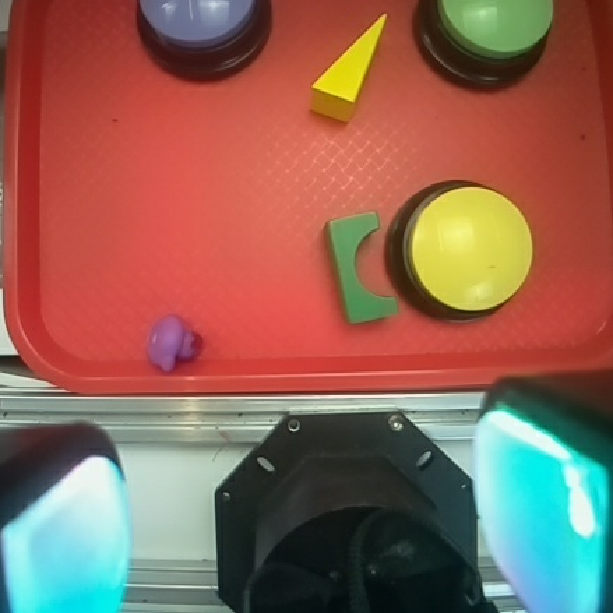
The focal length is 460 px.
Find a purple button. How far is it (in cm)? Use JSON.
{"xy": [201, 3], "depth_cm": 26.5}
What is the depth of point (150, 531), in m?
0.282
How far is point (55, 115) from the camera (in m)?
0.295
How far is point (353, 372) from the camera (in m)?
0.280
